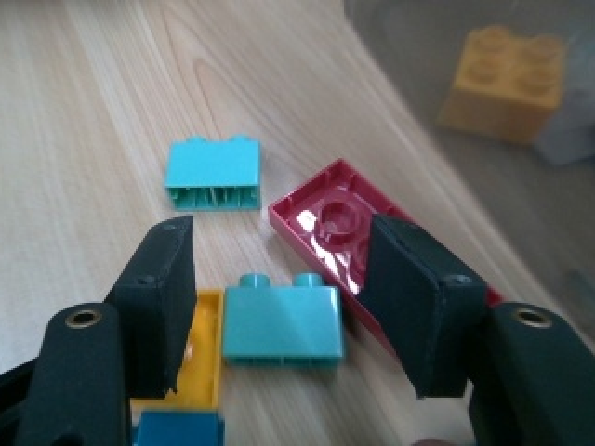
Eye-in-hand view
I'd like to know the width of the blue brick located at column 212, row 183. Round it. 3 cm
Estimate how far the yellow brick located at column 508, row 86 lies from the blue brick located at column 212, row 183 in the physical scene. Round it. 10 cm
